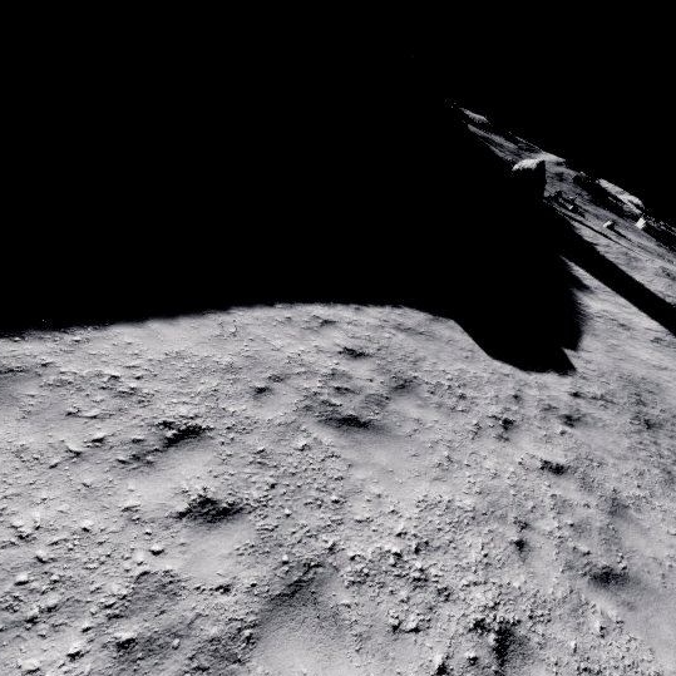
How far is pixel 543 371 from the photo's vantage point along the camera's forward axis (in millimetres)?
10671

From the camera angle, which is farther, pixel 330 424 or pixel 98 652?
pixel 330 424

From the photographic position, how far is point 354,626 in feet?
12.7

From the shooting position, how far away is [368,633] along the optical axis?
12.6 ft

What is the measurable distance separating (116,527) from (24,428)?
5.14 ft

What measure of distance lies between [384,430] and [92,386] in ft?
13.1

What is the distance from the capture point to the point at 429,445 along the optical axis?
637cm

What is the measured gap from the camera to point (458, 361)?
9228mm

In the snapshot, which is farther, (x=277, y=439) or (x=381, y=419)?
(x=381, y=419)

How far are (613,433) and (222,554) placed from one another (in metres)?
9.19

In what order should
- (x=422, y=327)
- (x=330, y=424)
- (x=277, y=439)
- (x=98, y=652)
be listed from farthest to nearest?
(x=422, y=327), (x=330, y=424), (x=277, y=439), (x=98, y=652)

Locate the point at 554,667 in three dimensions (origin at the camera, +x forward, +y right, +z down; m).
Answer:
(4.13, 2.23, 3.37)

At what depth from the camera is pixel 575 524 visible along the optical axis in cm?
601

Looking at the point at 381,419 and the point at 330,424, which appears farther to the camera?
the point at 381,419

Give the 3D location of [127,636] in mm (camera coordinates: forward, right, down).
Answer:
(3316, -1604, 2294)

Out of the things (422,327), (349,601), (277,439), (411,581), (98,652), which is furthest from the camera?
(422,327)

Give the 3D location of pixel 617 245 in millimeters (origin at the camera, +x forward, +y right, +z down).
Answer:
(32855, 24262, -7962)

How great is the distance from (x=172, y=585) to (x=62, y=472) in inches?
63.0

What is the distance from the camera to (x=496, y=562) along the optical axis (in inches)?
195

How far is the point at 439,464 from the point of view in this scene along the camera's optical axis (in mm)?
6097

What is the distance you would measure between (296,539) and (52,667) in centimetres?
206

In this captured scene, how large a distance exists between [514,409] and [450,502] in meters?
3.61

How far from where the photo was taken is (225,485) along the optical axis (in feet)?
15.2
